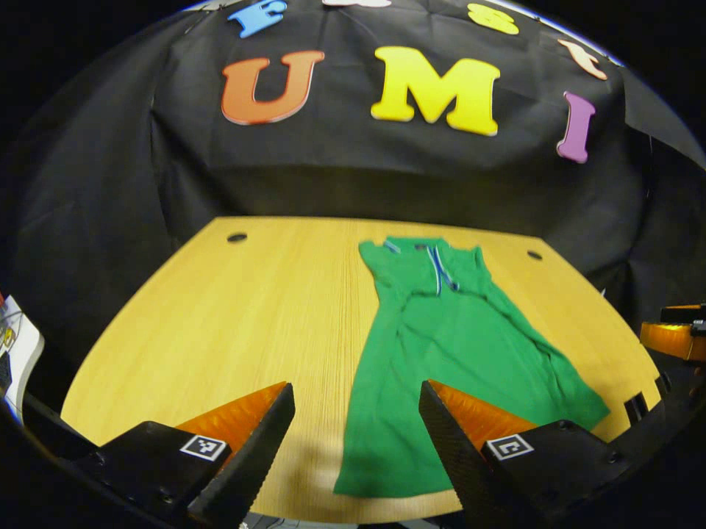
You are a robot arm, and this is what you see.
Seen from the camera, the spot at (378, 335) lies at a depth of 34.0 centimeters.
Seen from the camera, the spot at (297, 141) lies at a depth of 51.5 centimeters.
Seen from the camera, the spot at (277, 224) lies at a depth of 64.0 centimeters.
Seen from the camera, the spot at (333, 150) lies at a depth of 53.4 centimeters.
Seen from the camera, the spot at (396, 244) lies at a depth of 56.2 centimeters.
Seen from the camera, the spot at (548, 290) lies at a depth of 42.3 centimeters.
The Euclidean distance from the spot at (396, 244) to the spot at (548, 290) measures 41.3 centimeters.
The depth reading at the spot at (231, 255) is 50.1 centimeters.
